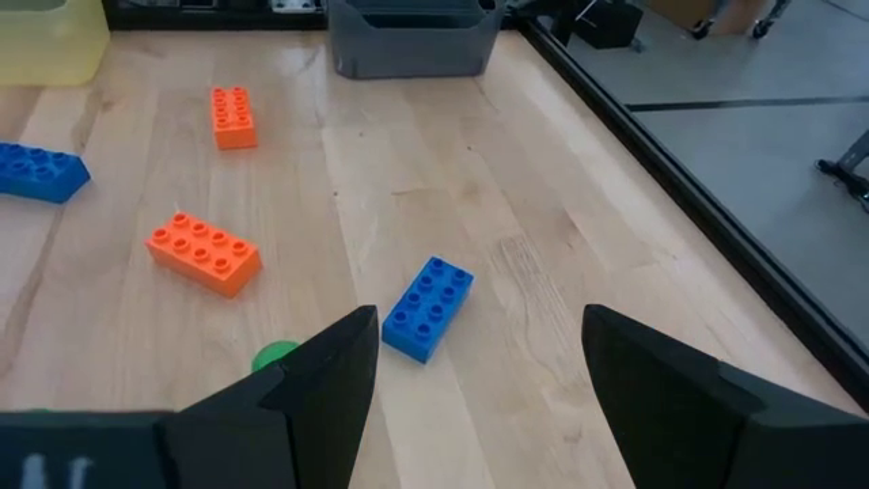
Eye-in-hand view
how wide is the blue block, more than 2 cm? Return a boolean.
Answer: True
The blue block length, in centimeters? Tell me briefly.
Answer: I'd say 6.5 cm.
At what distance from the camera does the blue block appear, in centimeters? Tell me briefly.
Answer: Roughly 26.5 cm from the viewpoint.
